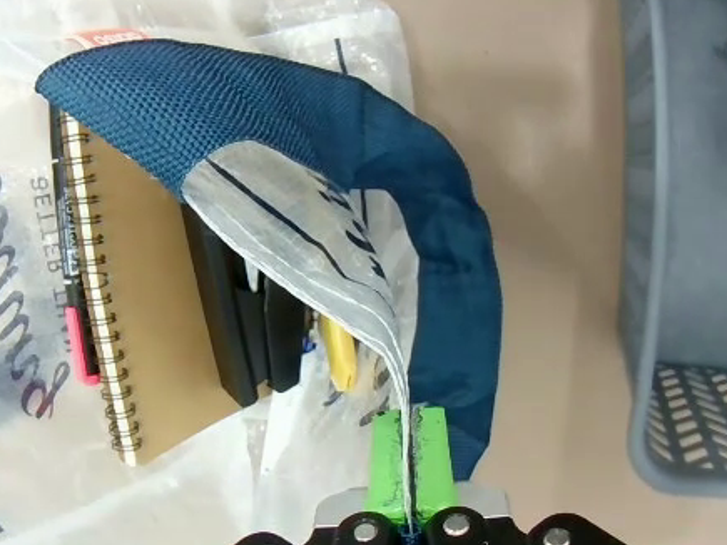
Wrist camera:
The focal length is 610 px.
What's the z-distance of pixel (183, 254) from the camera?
28.3 centimeters
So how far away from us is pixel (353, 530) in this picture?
9.9 centimeters
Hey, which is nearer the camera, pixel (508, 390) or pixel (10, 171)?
pixel (10, 171)
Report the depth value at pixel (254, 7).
33.3 centimeters
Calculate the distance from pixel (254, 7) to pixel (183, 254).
16.0 centimeters
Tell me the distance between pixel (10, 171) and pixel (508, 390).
30.1 centimeters
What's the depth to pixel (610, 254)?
33.4 centimeters
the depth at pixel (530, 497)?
36.7 centimeters
